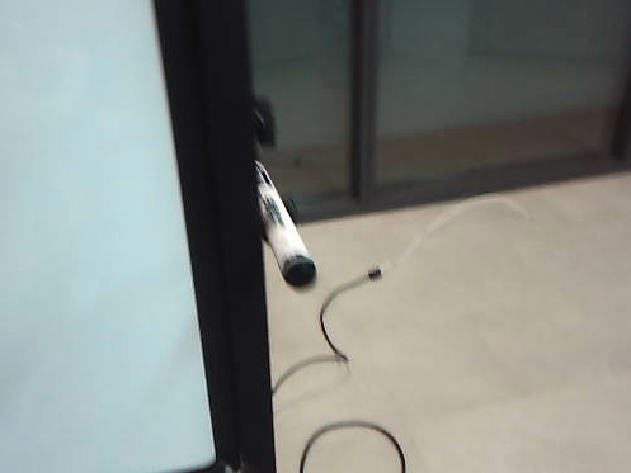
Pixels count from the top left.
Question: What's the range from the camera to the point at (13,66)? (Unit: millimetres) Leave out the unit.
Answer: 239

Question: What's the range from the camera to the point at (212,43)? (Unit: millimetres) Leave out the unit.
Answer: 237

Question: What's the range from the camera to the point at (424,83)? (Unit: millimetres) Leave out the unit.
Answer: 1988

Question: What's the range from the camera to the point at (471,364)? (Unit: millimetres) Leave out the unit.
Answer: 1496

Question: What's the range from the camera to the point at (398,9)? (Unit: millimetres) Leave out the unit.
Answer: 1831

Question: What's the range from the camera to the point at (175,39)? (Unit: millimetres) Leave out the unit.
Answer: 242

